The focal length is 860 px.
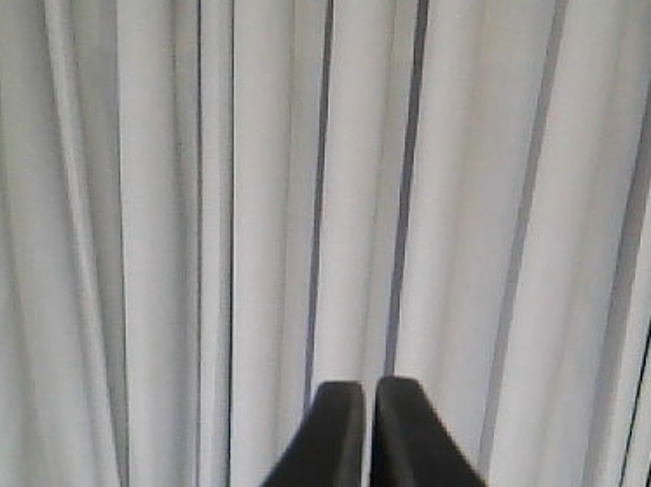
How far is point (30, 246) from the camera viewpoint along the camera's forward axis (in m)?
1.064

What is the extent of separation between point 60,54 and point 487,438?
761mm

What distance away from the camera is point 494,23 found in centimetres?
101.8

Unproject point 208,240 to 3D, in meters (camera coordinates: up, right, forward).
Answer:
(0.004, -0.143, 1.079)

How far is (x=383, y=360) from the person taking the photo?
47.40 inches

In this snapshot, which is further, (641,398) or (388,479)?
(641,398)

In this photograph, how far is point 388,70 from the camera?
1022mm

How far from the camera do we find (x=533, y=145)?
1.082 m

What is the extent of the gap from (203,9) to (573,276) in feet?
1.890

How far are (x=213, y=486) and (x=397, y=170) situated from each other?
0.512m

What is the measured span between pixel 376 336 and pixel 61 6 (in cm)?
57.1

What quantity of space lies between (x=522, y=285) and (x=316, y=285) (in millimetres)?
270

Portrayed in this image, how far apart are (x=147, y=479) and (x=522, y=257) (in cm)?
59.5

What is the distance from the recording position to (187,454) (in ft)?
4.068

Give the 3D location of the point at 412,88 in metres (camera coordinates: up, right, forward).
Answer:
(0.190, 0.107, 1.052)

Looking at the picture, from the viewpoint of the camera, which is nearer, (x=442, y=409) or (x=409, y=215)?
(x=409, y=215)

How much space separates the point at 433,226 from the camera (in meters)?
1.077

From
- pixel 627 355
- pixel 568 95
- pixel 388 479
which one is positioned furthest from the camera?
pixel 627 355

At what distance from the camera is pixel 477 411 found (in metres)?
1.241

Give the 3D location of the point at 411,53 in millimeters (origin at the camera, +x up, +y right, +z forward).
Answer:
(229, 103, 1033)

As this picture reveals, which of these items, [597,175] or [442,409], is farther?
[442,409]

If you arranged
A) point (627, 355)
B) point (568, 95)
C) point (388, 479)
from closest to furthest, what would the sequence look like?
point (388, 479)
point (568, 95)
point (627, 355)

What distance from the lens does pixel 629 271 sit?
1.116 m
